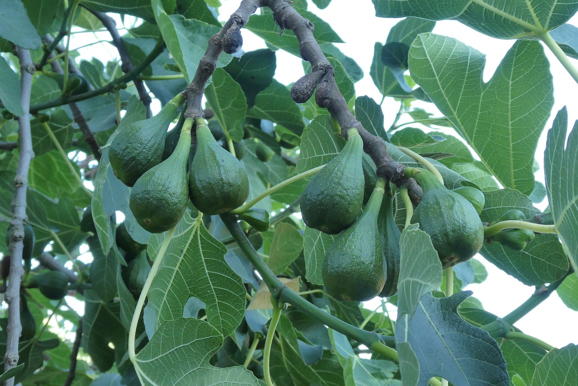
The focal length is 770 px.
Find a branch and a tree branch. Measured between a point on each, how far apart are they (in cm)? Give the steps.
Branch: at (295, 298), depth ≈ 48.4 cm
Tree branch: at (105, 87), depth ≈ 69.5 cm
Difference across the image ≈ 23.5 cm
Depth difference = 69.5 - 48.4 = 21.1 cm
Distance = sqrt(difference across the image^2 + depth difference^2) = sqrt(23.5^2 + 21.1^2) = 31.6 cm
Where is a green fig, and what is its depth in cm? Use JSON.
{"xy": [357, 256], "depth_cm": 44.4}
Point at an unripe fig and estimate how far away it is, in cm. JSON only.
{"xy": [326, 91], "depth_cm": 49.6}
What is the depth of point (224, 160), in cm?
47.7
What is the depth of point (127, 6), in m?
0.67
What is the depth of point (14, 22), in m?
0.62
